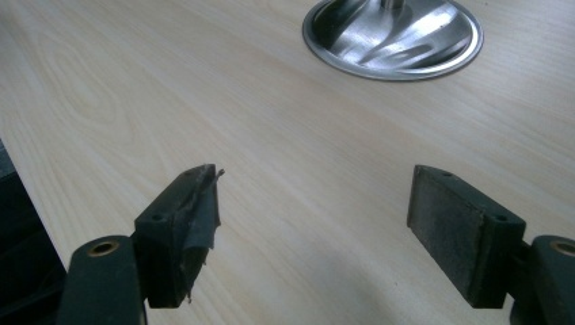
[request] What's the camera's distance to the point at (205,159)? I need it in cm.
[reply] Around 18.4 cm
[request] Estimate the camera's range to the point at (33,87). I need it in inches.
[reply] Around 9.4 in
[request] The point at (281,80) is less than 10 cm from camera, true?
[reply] No
